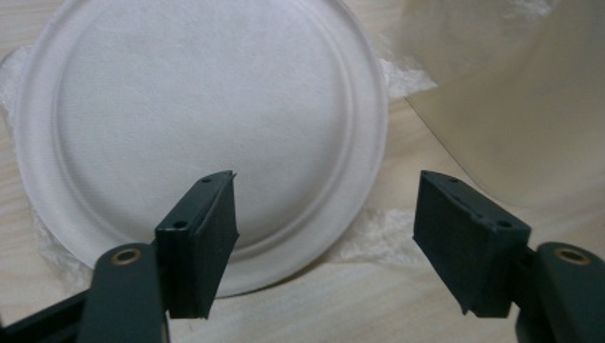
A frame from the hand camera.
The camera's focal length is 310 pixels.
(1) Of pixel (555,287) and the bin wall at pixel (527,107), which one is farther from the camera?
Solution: The bin wall at pixel (527,107)
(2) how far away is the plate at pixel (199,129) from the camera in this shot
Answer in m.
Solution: 0.142 m
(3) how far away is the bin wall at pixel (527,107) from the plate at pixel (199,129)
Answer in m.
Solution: 0.146 m
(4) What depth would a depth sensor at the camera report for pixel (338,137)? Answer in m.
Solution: 0.152 m
